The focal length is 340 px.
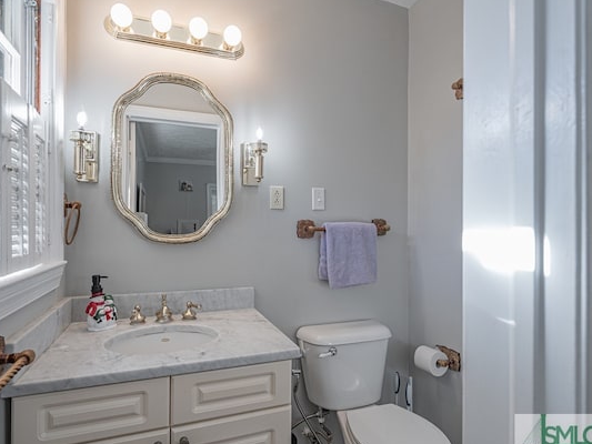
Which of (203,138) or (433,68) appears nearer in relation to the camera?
(203,138)

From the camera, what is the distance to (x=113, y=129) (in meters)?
1.38

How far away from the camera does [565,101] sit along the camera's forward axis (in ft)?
1.25

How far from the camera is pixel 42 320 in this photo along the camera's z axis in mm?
993

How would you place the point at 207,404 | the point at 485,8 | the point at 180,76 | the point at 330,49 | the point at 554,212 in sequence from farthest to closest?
the point at 330,49 → the point at 180,76 → the point at 207,404 → the point at 485,8 → the point at 554,212

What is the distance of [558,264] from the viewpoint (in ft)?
1.25

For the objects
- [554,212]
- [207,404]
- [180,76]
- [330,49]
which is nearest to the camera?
[554,212]

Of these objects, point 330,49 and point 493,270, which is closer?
point 493,270

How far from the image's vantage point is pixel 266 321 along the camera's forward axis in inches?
54.8

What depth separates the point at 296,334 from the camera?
1683mm

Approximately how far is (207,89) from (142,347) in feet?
3.65

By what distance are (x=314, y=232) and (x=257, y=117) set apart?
0.62 m

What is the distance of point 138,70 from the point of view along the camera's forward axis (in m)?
1.43

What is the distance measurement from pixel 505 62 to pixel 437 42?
1609 millimetres

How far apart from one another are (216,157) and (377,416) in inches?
51.4

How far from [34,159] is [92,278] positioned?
48 cm

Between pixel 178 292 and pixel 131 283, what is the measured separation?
0.64ft

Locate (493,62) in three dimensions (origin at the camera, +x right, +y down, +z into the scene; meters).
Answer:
(0.24, -0.20, 0.45)

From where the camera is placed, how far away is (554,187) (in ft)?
1.26

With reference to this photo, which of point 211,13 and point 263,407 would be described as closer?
point 263,407

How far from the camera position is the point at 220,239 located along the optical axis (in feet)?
5.11

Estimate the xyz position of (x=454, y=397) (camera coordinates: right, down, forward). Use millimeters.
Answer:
(726, 812, 1636)

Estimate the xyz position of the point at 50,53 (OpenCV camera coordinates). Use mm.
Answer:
(-855, -585, 1147)
